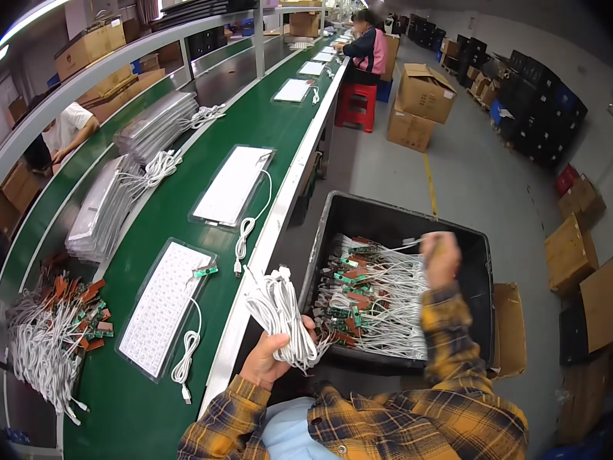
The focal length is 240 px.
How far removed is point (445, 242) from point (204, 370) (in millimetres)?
516

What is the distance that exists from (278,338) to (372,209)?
0.641 m

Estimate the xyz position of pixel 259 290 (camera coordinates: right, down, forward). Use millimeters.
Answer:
(-66, 84, 317)

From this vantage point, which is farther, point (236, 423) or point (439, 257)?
point (439, 257)

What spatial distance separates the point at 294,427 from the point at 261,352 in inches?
5.42

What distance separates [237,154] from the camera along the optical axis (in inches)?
28.34

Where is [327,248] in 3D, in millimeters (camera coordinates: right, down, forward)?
(67, 59, 767)

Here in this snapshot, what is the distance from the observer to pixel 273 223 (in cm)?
57.8

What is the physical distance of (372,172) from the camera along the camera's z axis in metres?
1.889

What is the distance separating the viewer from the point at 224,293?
1.556 ft

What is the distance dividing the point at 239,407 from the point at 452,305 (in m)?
0.384

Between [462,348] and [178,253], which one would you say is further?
[178,253]

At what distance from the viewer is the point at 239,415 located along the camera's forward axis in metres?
0.259

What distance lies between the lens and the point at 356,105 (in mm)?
2061

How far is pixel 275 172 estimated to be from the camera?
67.8 cm

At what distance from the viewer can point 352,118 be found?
2163mm

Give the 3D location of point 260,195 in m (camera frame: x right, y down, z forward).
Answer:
(-0.122, -0.092, 0.623)

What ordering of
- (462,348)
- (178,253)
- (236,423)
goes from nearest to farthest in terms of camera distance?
(236,423) < (462,348) < (178,253)

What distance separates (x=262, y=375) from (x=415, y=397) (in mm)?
234

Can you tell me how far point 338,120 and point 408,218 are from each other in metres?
1.704

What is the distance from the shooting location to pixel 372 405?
245 millimetres

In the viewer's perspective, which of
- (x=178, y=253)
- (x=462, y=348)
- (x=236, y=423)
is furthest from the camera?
(x=178, y=253)
